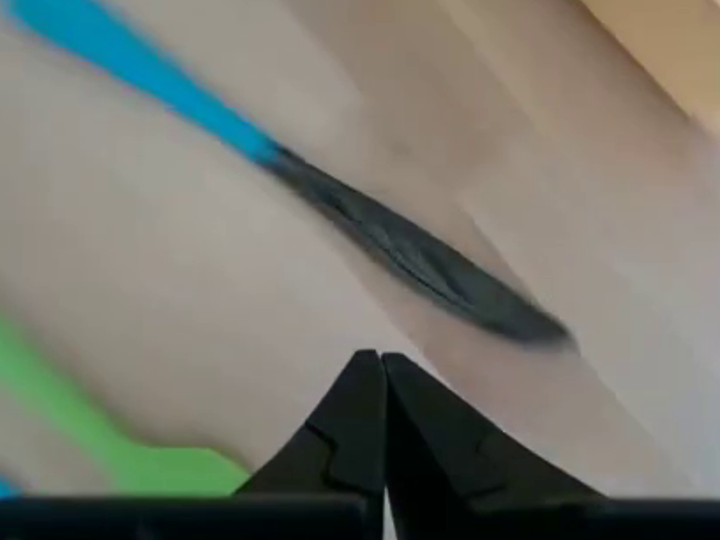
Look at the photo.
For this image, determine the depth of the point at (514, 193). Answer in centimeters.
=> 22.4 cm, roughly.
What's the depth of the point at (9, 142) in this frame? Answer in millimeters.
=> That's 179 mm.
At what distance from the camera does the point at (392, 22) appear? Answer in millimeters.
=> Somewhere near 219 mm.
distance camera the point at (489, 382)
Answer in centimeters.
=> That's 21.1 cm.
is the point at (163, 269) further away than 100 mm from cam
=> yes
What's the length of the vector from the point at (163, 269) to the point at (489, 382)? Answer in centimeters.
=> roughly 12.3 cm
